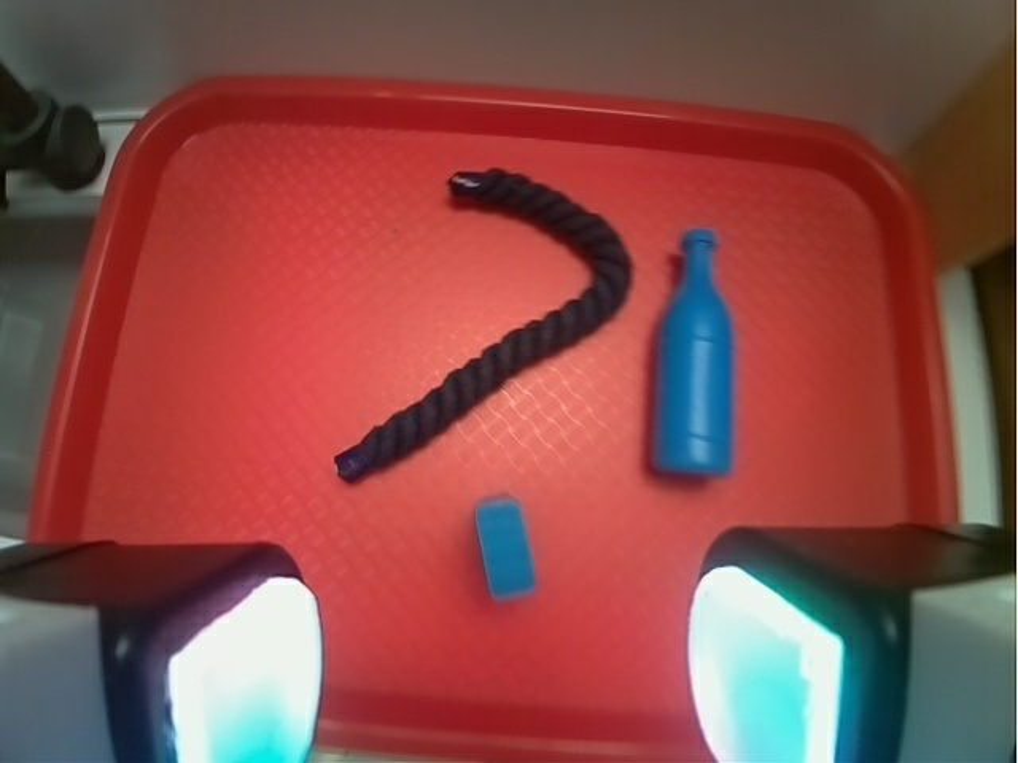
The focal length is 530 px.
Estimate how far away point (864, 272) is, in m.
0.255
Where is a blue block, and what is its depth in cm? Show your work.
Position in the image: (508, 549)
Opposite edges: (495, 500), (515, 596)
Apparent size = √((515 - 495)² + (596 - 500)²) = 98 px
True size ≈ 3.2 cm
Depth = focal length · true size / apparent size = 530 · 3.2 / 98 = 17.3 cm
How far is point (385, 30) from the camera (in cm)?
24.2
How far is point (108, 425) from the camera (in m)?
0.238
